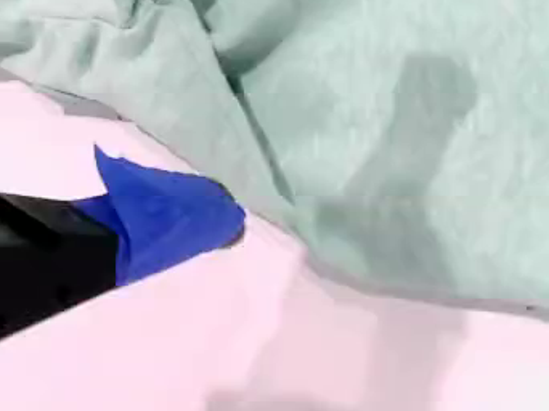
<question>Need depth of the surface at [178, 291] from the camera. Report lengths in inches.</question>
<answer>approximately 6.6 in</answer>
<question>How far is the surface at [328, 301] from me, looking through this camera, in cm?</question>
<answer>approximately 13.9 cm</answer>
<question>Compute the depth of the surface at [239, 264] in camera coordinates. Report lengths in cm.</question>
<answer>approximately 15.7 cm</answer>
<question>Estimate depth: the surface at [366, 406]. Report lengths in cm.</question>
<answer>approximately 12.7 cm</answer>
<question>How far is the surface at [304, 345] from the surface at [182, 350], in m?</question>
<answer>approximately 0.038 m</answer>
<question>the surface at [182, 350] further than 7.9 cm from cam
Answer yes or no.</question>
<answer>yes</answer>
